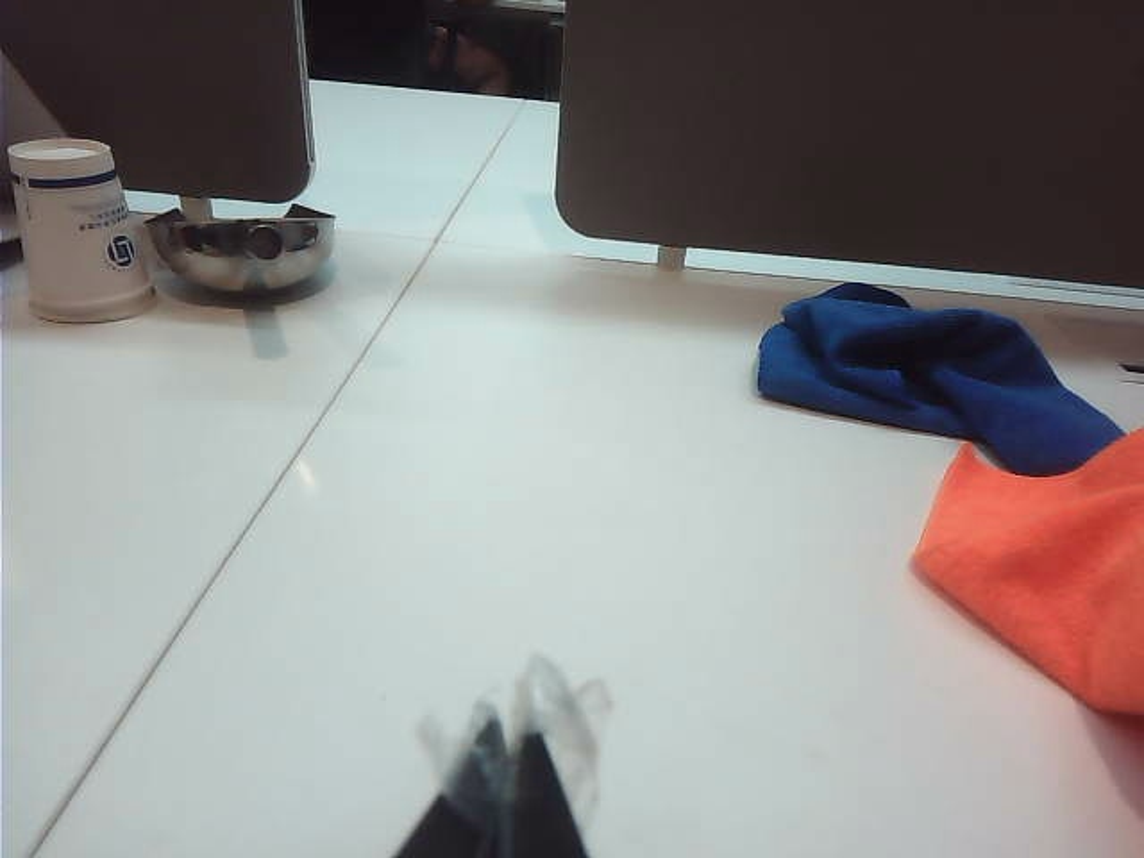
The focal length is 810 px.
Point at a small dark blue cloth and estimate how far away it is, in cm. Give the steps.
Location: (962, 374)
Opposite edges: (929, 429), (965, 309)
Apparent span = sqrt((965 - 929)**2 + (429 - 309)**2) = 125 px
True span ~ 7.7 cm
Depth = focal length * true span / apparent span = 810 * 7.7 / 125 = 49.9 cm
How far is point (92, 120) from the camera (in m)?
0.624
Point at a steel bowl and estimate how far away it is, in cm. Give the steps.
Location: (247, 254)
Opposite edges: (240, 219), (243, 291)
Apparent span = sqrt((243 - 240)**2 + (291 - 219)**2) = 72 px
True span ~ 4.7 cm
Depth = focal length * true span / apparent span = 810 * 4.7 / 72 = 52.9 cm
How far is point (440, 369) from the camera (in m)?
0.494
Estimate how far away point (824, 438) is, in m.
0.460
